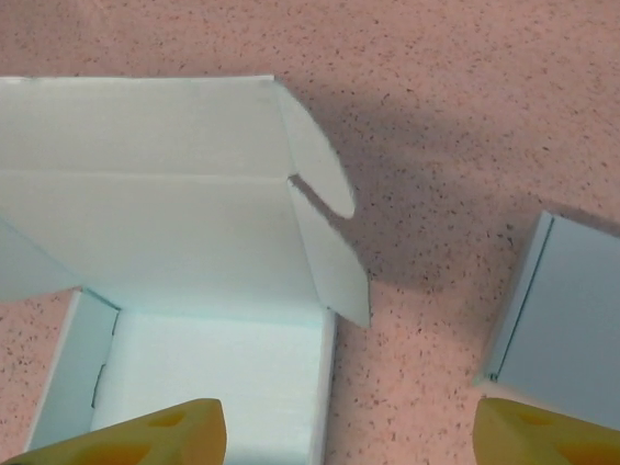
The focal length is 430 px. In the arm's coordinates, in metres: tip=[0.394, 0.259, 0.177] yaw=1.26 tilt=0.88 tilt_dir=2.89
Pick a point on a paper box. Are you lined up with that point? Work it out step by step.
Paper box: at (148, 194)
Spot straight below the gripper: (367, 437)
Gap right in the picture ≈ -0.077 m
Gap up in the picture ≈ 0.082 m
Picture right, in the arm's axes = (cos(yaw), sin(yaw)) = (cos(1.26), sin(1.26)) = (0.306, 0.952)
Picture up, in the arm's axes = (-sin(yaw), cos(yaw)) = (-0.952, 0.306)
Move = gap right × picture right + gap up × picture up = -0.077 × (0.306, 0.952) + 0.082 × (-0.952, 0.306) = (-0.102, -0.048) m
New position = tip + move = (0.394, 0.259) + (-0.102, -0.048) = (0.292, 0.211) m
Distance to move = √((-0.102)² + (-0.048)²) = 0.113 m
Lined up (within 0.02 m)? 0.113 ≥ 0.02, so no
